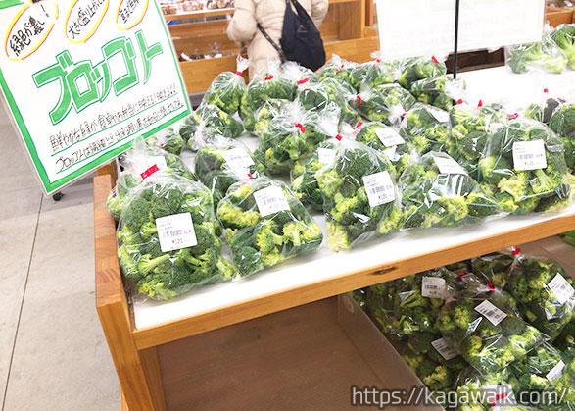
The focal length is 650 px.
From the viewpoint of this photo, the plastic bag of broccoli at 170,237 is 101cm away.
In the real scene, the surface at 438,20 and the plastic bag of broccoli at 170,237 are separated by 85cm, point to point.
Between the surface at 438,20 and the price tag at 175,231, the one lying at greater depth is the surface at 438,20.
The camera is separated from the surface at 193,192 by 107cm.
The distance between the lens and the surface at 109,81 is 113cm.
From where the picture was taken, the surface at 234,172 is about 120cm away.
